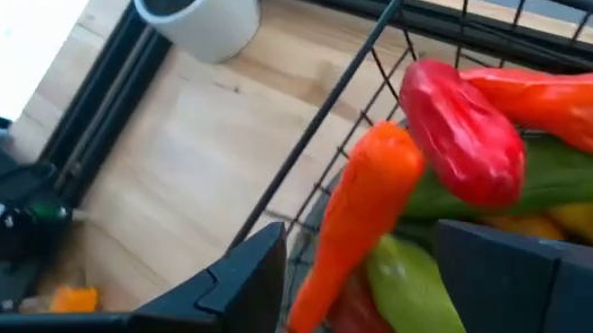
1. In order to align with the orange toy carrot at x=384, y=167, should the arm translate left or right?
right
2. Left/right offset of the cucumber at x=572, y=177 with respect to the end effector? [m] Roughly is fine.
right: 0.11 m
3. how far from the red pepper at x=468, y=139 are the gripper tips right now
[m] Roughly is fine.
0.08 m
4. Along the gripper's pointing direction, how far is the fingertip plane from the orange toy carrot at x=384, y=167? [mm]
40 mm
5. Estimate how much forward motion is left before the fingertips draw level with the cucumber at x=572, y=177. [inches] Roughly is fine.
3 in
